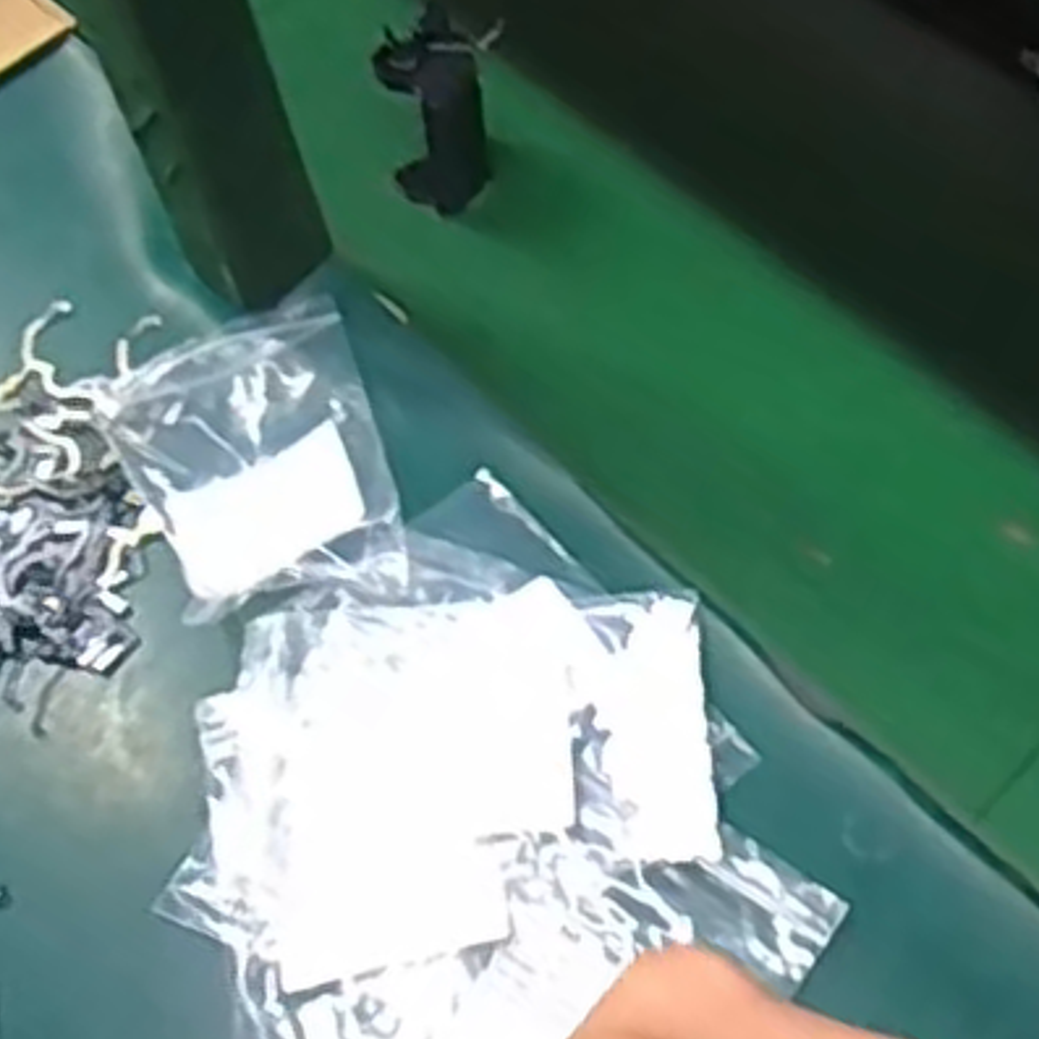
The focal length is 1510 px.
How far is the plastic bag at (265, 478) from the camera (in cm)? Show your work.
Edge pixels: (190, 341), (298, 574)
True span ≈ 9.4 cm
Span in the image = √((298 − 190)² + (574 − 341)²) = 257 px
Depth = focal length × true span ÷ span in the image = 1510 × 9.4 ÷ 257 = 55.2 cm
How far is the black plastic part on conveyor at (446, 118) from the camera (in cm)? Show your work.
Edge pixels: (436, 4), (428, 209)
True span ≈ 8.6 cm
Span in the image = √((436 − 428)² + (209 − 4)²) = 205 px
Depth = focal length × true span ÷ span in the image = 1510 × 8.6 ÷ 205 = 63.3 cm
